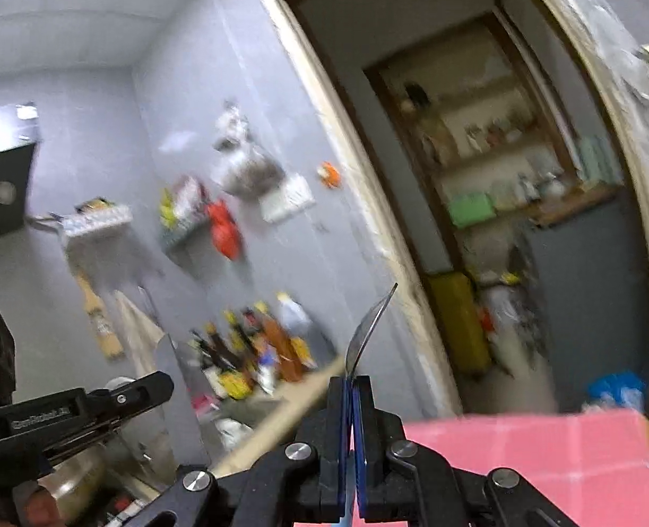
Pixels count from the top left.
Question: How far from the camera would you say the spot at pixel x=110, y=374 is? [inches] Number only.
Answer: 31.7

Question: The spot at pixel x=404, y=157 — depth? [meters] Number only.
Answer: 1.863

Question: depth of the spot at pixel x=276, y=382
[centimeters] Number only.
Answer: 94.0

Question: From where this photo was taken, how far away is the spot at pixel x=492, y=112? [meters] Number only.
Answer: 1.658

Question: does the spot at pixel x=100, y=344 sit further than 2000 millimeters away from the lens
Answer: No

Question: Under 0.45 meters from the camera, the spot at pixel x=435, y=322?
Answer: No

